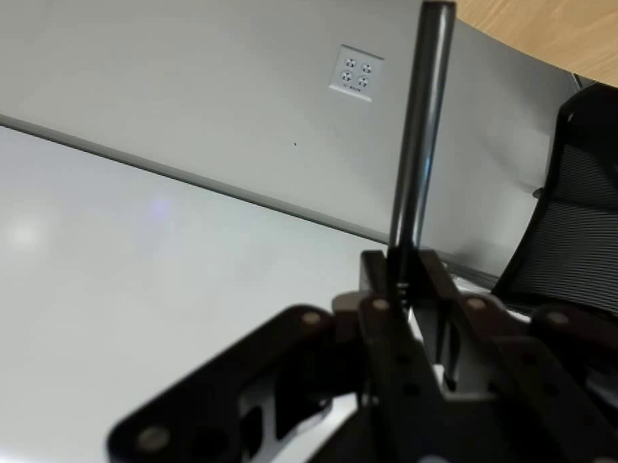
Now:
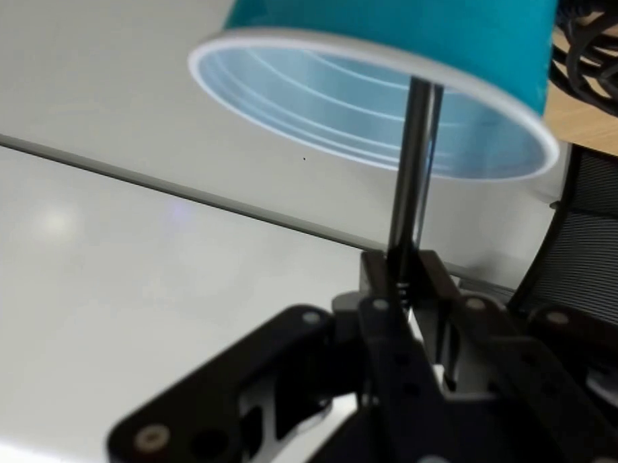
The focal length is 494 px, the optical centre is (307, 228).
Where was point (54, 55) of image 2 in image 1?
[45, 32]
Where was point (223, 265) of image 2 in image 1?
[211, 248]
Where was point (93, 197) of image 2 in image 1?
[80, 176]
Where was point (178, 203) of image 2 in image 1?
[167, 185]
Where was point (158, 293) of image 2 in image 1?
[144, 275]
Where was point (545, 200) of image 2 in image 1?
[528, 190]
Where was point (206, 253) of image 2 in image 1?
[195, 235]
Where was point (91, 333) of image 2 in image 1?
[74, 315]
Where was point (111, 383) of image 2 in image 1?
[93, 367]
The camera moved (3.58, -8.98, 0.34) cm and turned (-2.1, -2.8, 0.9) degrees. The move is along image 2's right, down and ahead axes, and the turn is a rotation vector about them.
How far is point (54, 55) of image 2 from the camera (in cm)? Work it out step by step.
In image 1: (45, 32)
Lens distortion: small
Corrected for the turn = (45, 32) rotated by (2.1, 2.8, -0.9) degrees = (68, 20)
Shift in y = 20 - 55 = -35 px
Pixels from centre = 20 - 228 = -208 px
Depth = (focal length · move down - pixels from centre · move ahead) / shift = (494 · (-8.98) - (-208) · 0.34) / (-35) = (-4436.12 - (-70.72)) / (-35) = -4365.4 / (-35) = 124.7 cm
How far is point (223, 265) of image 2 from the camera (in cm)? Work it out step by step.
In image 1: (211, 248)
Lens distortion: small
Corrected for the turn = (211, 248) rotated by (2.1, 2.8, -0.9) degrees = (236, 231)
Shift in y = 231 - 265 = -34 px
Pixels from centre = 231 - 228 = 3 px
Depth = (focal length · move down - pixels from centre · move ahead) / shift = (494 · (-8.98) - 3 · 0.34) / (-34) = (-4436.12 - 1.02) / (-34) = -4437.14 / (-34) = 130.5 cm
